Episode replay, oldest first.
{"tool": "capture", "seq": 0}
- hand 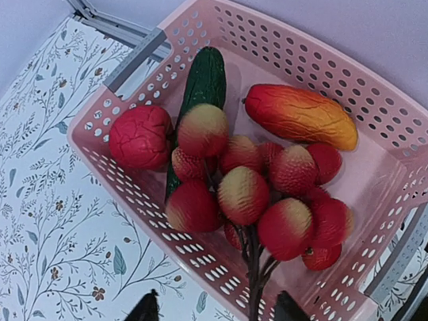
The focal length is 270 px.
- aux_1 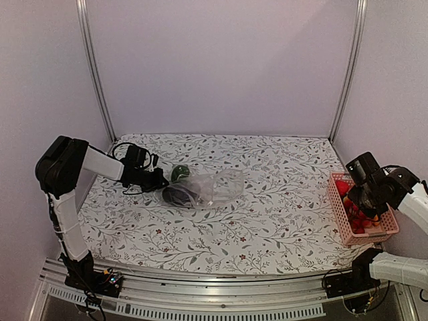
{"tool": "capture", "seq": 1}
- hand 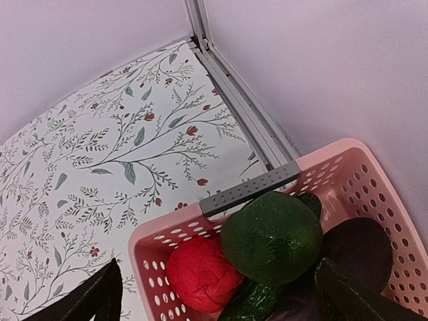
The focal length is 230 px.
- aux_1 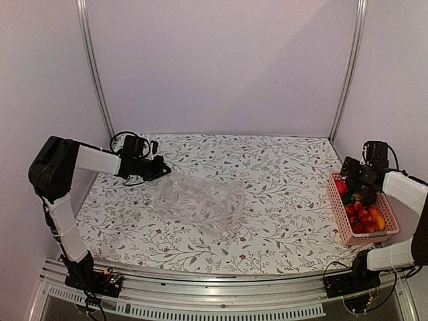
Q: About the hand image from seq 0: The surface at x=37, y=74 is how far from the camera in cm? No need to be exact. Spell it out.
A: forty-one centimetres
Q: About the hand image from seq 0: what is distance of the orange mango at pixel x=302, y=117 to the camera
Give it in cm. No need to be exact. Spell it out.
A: twenty-three centimetres
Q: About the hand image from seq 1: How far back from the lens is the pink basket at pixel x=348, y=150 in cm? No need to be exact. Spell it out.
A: seventeen centimetres
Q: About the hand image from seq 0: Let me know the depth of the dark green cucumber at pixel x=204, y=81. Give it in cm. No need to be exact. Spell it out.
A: twenty-five centimetres
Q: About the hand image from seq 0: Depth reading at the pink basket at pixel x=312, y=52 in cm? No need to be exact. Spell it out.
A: twenty-two centimetres
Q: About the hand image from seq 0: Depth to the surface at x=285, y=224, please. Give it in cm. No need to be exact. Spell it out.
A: seventeen centimetres
